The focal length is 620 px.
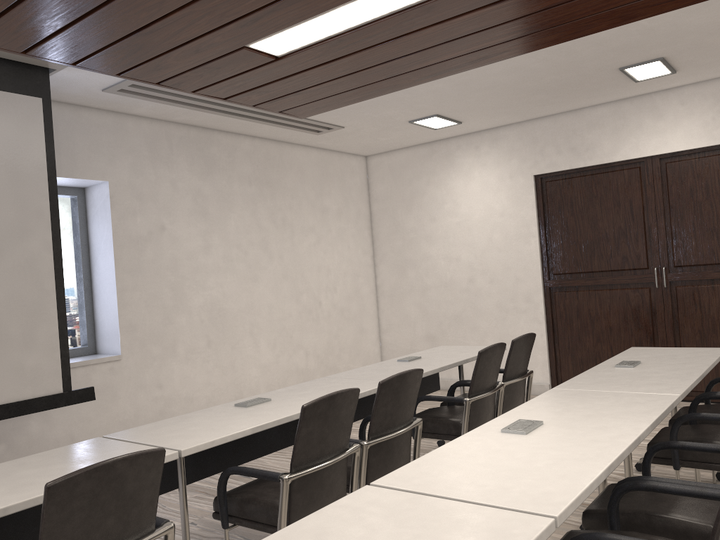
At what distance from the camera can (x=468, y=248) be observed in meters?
7.12

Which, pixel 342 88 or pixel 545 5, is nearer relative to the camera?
pixel 545 5

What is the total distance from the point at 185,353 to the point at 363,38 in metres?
3.67

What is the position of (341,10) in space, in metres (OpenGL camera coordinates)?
(-0.07, 1.04, -2.49)

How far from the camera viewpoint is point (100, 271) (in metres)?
5.22

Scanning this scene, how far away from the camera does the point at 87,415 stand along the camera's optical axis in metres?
4.82

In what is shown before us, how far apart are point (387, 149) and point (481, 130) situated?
3.98ft

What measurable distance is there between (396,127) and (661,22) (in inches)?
113

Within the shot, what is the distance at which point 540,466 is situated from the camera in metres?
1.91

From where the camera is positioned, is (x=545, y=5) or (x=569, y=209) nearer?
(x=545, y=5)

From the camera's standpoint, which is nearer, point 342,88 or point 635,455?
point 342,88

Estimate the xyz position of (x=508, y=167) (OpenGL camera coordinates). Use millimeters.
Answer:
(1618, 1116, -6783)

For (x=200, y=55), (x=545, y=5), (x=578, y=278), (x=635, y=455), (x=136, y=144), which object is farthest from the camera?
(x=578, y=278)

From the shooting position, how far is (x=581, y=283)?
6394 millimetres

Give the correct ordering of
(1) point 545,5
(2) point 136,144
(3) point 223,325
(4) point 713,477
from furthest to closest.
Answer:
(3) point 223,325 > (2) point 136,144 > (4) point 713,477 > (1) point 545,5

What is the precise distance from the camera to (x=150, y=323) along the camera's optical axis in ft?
17.5

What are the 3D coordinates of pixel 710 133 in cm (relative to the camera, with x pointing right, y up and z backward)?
(315, 123, -561)

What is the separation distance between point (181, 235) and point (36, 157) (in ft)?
5.68

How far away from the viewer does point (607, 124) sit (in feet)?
20.1

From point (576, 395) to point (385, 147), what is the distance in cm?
507

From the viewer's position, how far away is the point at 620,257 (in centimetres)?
616

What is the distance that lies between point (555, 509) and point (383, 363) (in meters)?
2.86

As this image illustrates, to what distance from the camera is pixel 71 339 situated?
17.0 feet
